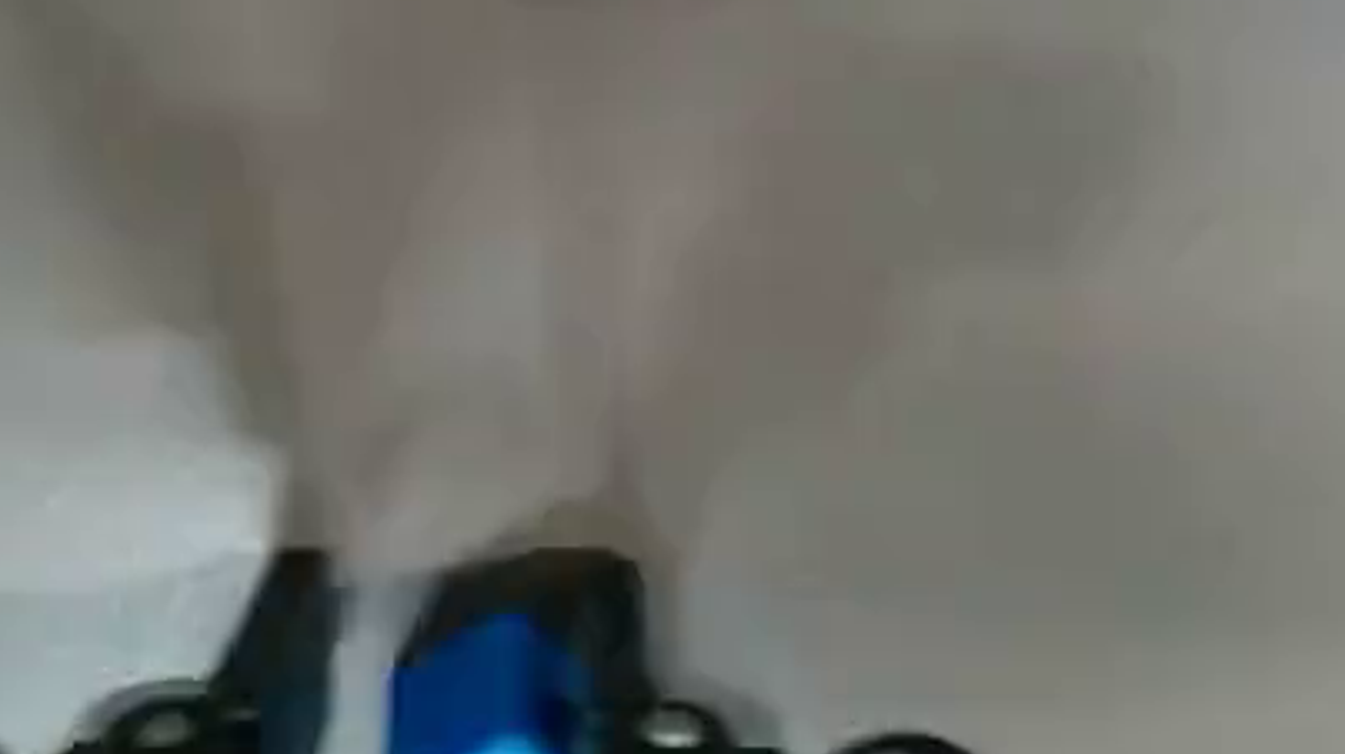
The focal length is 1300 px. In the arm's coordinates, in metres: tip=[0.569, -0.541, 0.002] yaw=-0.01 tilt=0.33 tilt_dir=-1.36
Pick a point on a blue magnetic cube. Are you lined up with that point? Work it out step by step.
Blue magnetic cube: at (488, 738)
Going straight down, the gripper lands at: (464, 624)
Gap right in the image ≈ 0.003 m
Gap up in the image ≈ 0.005 m (measured parallel to the ground, though from here the point appears below the landing spot)
Image right, in the arm's axes = (cos(yaw), sin(yaw)) = (cos(-0.01), sin(-0.01)) = (1.000, -0.010)
Image up, in the arm's axes = (-sin(yaw), cos(yaw)) = (0.010, 1.000)
Move = gap right * image right + gap up * image up = 0.003 * (1.000, -0.010) + 0.005 * (0.010, 1.000) = (0.003, 0.005) m
New position = tip + move = (0.569, -0.541) + (0.003, 0.005) = (0.572, -0.536) m
Distance to move = sqrt(0.003^2 + 0.005^2) = 0.006 m
Lined up (within 0.02 m)? 0.006 < 0.02, so yes
